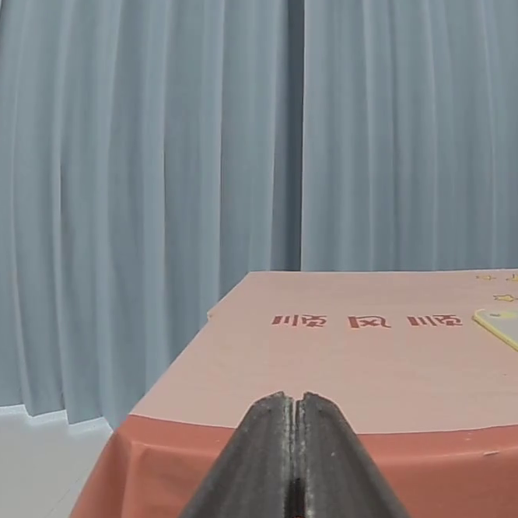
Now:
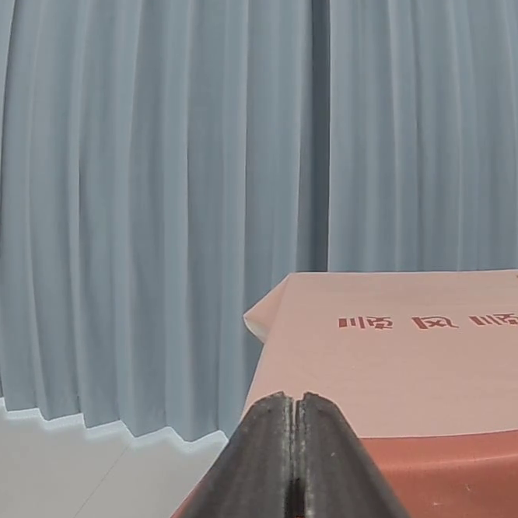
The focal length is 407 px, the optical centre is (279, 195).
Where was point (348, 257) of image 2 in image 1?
[322, 257]
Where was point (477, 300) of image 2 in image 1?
[425, 301]
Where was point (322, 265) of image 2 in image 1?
[295, 264]
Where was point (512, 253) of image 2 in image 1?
[489, 253]
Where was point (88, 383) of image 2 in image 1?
[71, 379]
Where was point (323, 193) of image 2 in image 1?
[298, 193]
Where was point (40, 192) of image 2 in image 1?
[23, 192]
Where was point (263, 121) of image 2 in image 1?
[238, 122]
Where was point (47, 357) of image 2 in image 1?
[31, 354]
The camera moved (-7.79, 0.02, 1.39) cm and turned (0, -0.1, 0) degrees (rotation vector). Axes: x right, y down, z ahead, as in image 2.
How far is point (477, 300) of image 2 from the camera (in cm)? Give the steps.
Match in image 1: (425, 301)
Lens distortion: too large to triangulate
Estimated depth ≈ 55.8 cm
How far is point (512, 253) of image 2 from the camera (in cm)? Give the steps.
Match in image 1: (489, 253)
Lens distortion: too large to triangulate
Estimated depth ≈ 122.3 cm
